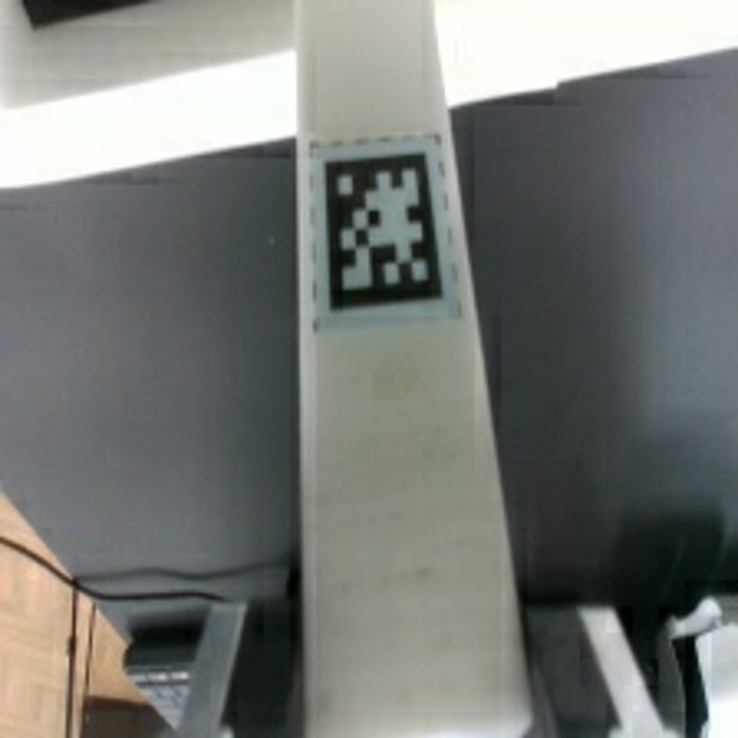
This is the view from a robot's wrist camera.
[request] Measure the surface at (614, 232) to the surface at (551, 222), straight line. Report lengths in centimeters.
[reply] roughly 3.3 cm
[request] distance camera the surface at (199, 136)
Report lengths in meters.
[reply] Depth: 0.198 m.
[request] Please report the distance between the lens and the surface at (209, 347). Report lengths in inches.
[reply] I'd estimate 12.1 in.
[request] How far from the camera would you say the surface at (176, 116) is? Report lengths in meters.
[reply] The surface at (176, 116) sits about 0.194 m away.
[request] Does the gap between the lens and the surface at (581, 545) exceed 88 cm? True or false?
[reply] false
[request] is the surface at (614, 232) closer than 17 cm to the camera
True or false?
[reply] false
